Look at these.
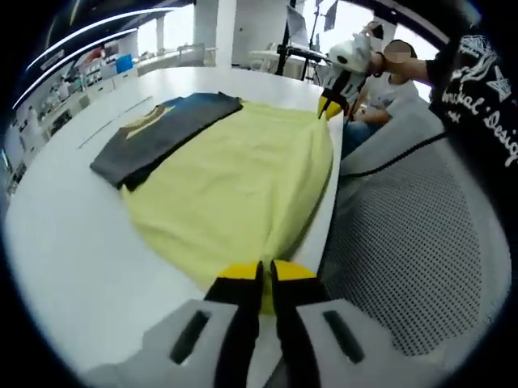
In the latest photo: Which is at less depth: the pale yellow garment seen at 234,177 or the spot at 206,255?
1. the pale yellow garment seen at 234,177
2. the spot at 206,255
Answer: 2
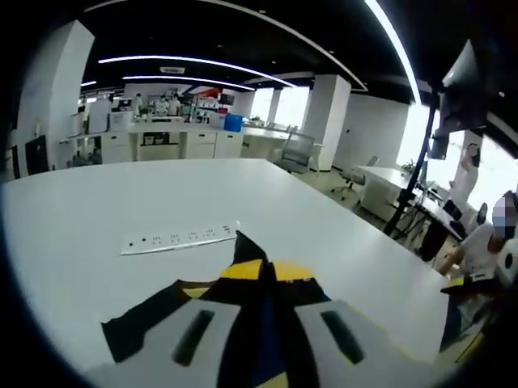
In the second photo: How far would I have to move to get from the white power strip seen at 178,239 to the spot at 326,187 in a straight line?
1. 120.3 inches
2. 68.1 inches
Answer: 1
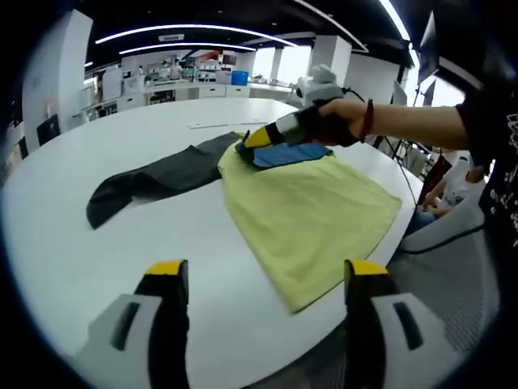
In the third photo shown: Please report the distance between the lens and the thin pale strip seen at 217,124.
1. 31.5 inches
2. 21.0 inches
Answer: 2
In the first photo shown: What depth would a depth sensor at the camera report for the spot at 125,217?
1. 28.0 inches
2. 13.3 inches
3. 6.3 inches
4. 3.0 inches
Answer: 3
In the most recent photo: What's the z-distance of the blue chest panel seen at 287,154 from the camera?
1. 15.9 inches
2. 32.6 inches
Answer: 1
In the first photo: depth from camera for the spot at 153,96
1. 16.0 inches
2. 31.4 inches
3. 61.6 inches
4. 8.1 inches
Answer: 1
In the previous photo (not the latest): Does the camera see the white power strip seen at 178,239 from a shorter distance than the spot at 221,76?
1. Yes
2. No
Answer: 1
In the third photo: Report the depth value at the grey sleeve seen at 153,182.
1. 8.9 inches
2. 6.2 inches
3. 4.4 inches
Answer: 1
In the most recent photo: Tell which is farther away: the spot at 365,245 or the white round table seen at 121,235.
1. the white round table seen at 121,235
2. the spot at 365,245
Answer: 2
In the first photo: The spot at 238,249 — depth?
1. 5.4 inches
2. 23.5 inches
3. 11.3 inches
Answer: 1
